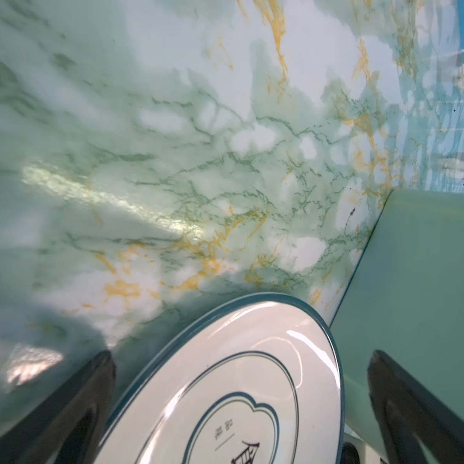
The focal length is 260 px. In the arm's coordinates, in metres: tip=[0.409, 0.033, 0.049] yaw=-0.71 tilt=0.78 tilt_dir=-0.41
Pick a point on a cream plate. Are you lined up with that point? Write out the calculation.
Cream plate: at (235, 397)
Where the gripper would land if it went straight down: (200, 333)
Offset right in the image ≈ 0.020 m
Offset up in the image ≈ -0.048 m
Image right, in the arm's axes = (cos(yaw), sin(yaw)) = (cos(-0.71), sin(-0.71)) = (0.758, -0.652)
Image up, in the arm's axes = (-sin(yaw), cos(yaw)) = (0.652, 0.758)
Move = offset right * image right + offset up * image up = 0.020 * (0.758, -0.652) + (-0.048) * (0.652, 0.758) = (-0.016, -0.049) m
Goal = tip + move = (0.409, 0.033) + (-0.016, -0.049) = (0.393, -0.016) m
Length of the move = sqrt((-0.016)^2 + (-0.049)^2) = 0.052 m
Lined up (within 0.02 m)? 0.052 >= 0.02, so no
